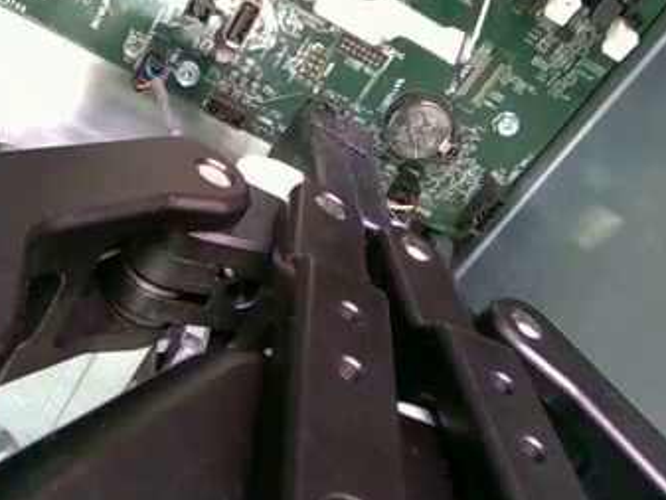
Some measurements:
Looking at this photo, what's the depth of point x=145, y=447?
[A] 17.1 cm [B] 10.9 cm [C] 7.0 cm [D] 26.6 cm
[C] 7.0 cm
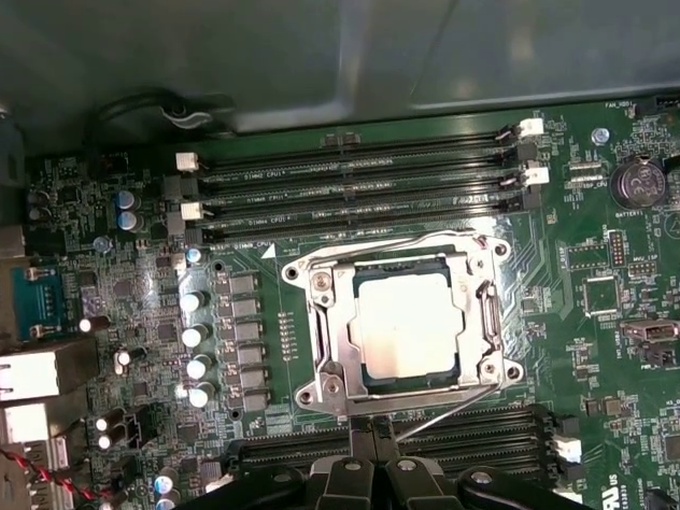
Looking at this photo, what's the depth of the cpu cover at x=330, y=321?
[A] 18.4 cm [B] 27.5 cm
[A] 18.4 cm
